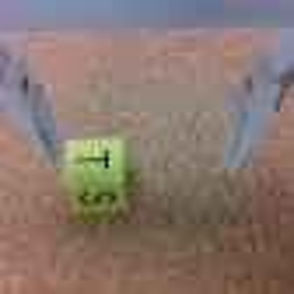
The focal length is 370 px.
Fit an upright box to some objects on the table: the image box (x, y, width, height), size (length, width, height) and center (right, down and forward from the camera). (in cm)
1. yellow letter cube: [63, 136, 63, 78]; [6.4, 3.6, 3.4]; [-3.3, 0.7, 24.1] cm

